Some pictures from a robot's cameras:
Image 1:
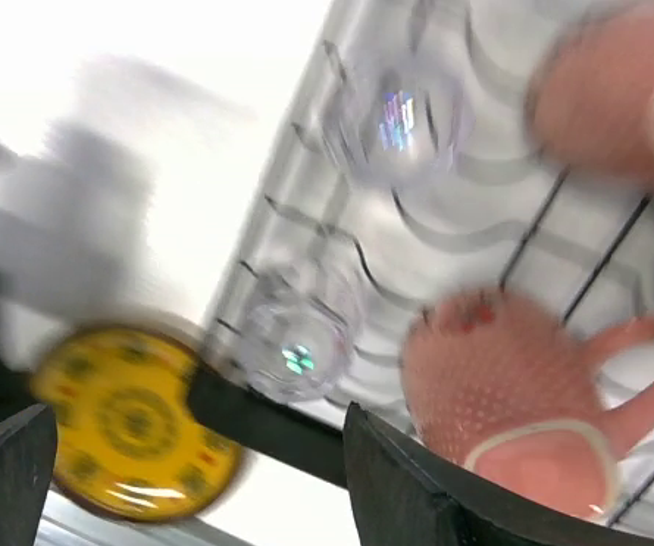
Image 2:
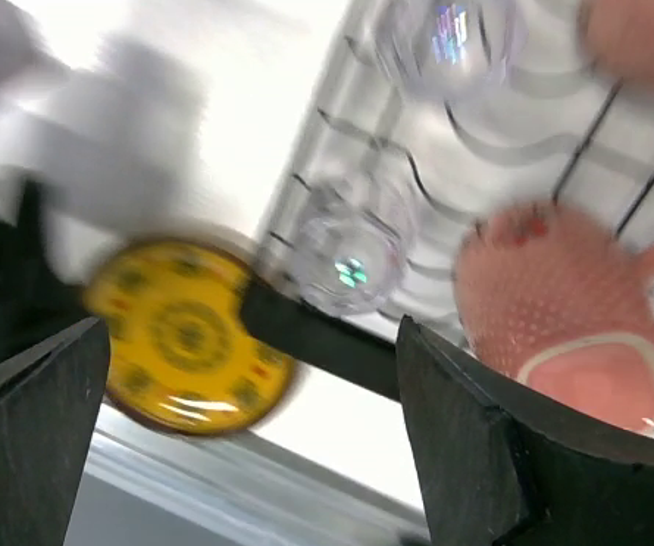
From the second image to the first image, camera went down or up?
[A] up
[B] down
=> A
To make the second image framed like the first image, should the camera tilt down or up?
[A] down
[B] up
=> B
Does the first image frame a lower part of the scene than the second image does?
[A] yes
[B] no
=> B
